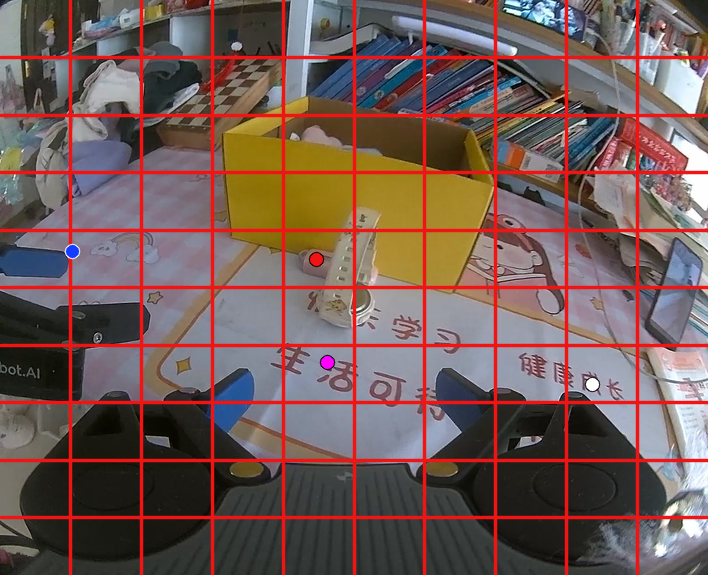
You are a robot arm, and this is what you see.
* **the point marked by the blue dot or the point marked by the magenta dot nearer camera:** the point marked by the magenta dot
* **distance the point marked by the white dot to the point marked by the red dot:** 29.4 cm
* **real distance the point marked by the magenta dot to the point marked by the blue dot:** 33.3 cm
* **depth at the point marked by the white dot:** 24.2 cm
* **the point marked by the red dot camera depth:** 30.0 cm
